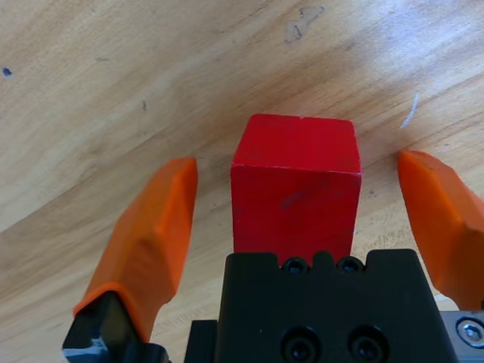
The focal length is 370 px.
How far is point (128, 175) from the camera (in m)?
0.167
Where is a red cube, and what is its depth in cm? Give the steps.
Pixel: (296, 169)
Opposite edges: (230, 185), (359, 195)
Size in the image = √((359 − 230)² + (195 − 185)²) = 129 px
True size ≈ 3.8 cm
Distance = focal length × true size ÷ size in the image = 370 × 3.8 ÷ 129 = 10.9 cm
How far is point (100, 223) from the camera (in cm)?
18.2
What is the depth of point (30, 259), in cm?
19.9
